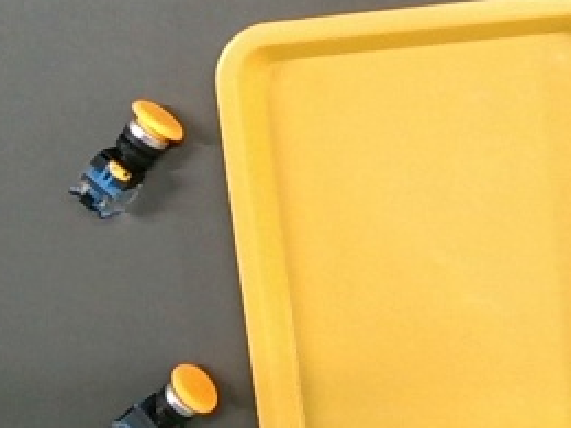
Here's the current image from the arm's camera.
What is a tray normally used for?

A tray is normally used for holding or carrying items.

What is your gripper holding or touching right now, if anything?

Nothing that can be seen.

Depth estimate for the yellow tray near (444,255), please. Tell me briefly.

57.6 centimeters from the camera.

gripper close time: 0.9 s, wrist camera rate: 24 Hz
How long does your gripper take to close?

My gripper takes 0.9 s to close.

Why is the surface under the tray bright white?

It isn't white; it's dark grey.

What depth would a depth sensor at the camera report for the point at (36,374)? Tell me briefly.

It's about 65.2 centimeters away.

